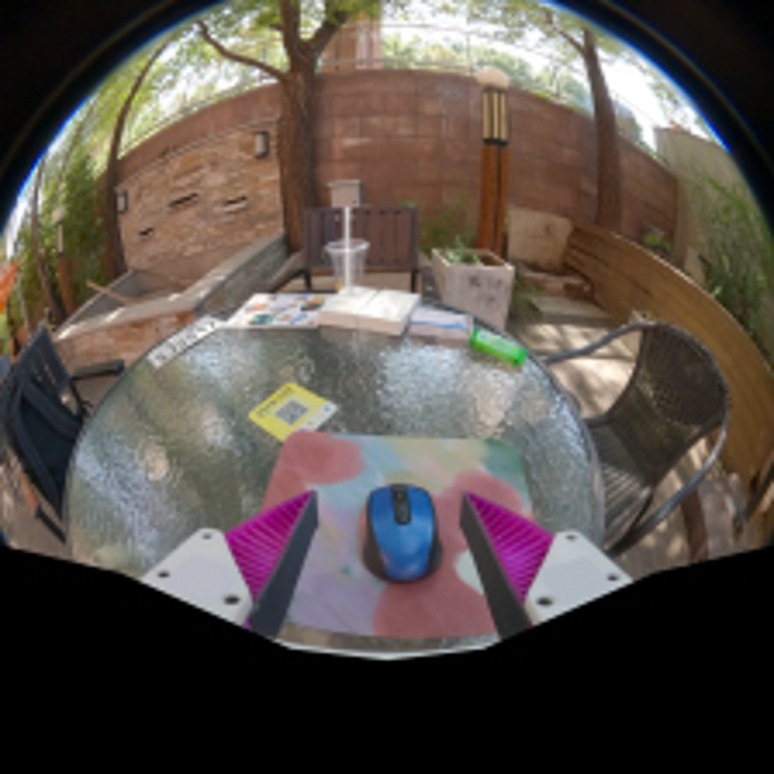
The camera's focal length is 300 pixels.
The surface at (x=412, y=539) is 3.6 centimetres above the table.
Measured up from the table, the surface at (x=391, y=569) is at 2.8 centimetres.
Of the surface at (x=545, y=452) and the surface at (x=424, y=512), the surface at (x=545, y=452) is lower.
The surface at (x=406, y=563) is 3.2 centimetres above the table.
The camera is 25.3 centimetres above the table.
